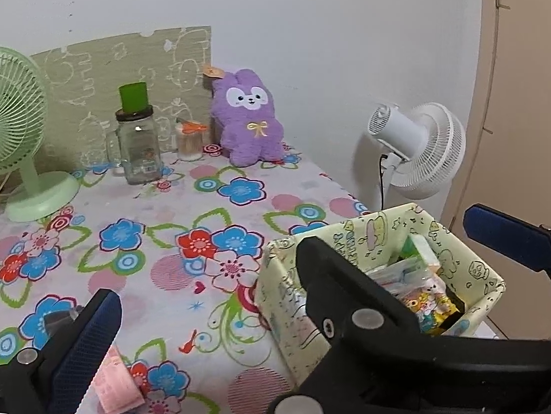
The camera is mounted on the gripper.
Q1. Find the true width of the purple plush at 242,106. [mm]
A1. I'd say 115 millimetres.

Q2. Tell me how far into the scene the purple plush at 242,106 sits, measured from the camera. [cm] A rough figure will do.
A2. Close to 60 centimetres.

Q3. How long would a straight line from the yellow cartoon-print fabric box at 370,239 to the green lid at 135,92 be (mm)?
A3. Best guess: 440 millimetres.

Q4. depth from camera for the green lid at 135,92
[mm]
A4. That's 492 millimetres.

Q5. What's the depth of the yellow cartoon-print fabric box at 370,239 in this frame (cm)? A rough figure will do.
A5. Looks like 31 centimetres.

